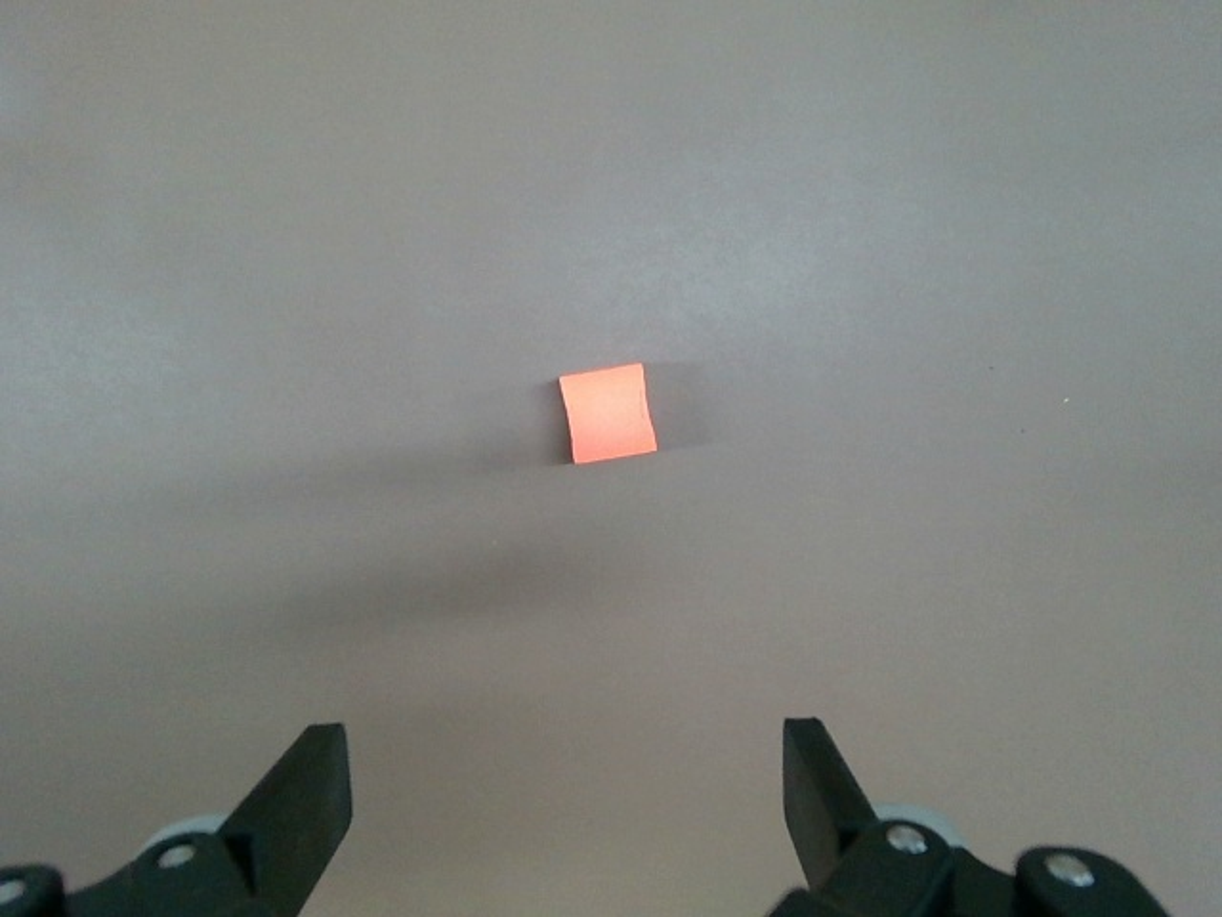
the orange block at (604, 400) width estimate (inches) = 2.3
